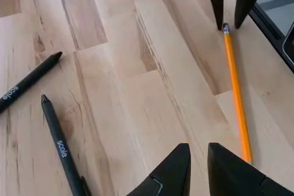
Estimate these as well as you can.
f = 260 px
TCP advance needed to reach the pen seen at <5, 99>: 161 mm
sideways alignment to the pen seen at <5, 99>: left 194 mm
